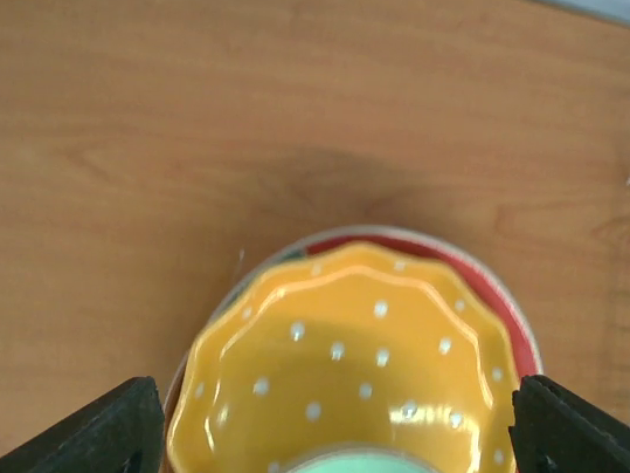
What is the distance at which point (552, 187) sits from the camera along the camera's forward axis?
36.8 centimetres

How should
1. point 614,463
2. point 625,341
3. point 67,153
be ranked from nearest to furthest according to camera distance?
point 614,463, point 67,153, point 625,341

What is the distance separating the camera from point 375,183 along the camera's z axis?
0.342 meters

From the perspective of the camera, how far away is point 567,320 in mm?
355

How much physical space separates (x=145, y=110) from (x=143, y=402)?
274mm

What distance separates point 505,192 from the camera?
36.0cm

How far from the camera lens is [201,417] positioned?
9.50 inches

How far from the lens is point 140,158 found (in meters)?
0.314

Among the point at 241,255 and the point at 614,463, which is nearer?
the point at 614,463

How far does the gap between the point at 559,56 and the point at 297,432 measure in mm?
368

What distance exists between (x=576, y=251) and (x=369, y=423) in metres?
0.230

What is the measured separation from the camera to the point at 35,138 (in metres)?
0.304

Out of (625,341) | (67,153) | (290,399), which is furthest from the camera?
(625,341)

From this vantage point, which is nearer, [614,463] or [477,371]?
[614,463]

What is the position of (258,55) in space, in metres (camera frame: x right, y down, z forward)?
(-0.041, -0.133, 0.338)

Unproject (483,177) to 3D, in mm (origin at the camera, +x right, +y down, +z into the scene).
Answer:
(134, -47, 358)

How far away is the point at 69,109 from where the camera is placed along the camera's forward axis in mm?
310

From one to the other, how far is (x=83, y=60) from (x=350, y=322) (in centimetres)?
25.2

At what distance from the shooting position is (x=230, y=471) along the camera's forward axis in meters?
0.247

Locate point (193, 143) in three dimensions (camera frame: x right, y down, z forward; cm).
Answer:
(-8.5, -6.5, 32.2)

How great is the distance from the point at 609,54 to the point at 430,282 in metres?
0.306

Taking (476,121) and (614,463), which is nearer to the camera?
(614,463)

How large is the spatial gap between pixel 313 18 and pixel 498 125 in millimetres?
170
